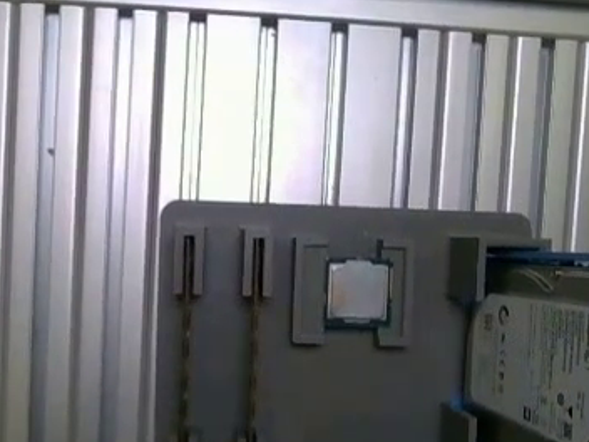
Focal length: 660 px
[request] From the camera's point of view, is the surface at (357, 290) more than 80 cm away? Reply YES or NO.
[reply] NO
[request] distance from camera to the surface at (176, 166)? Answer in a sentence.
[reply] The depth is 36.5 cm.
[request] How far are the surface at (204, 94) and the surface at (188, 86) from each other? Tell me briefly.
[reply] Looks like 1.0 cm.
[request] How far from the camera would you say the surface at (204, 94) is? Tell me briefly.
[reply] Around 36.9 cm.
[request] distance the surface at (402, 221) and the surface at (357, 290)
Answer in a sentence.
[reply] That's roughly 4.8 cm.
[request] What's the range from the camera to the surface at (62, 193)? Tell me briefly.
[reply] Looks like 35.5 cm.
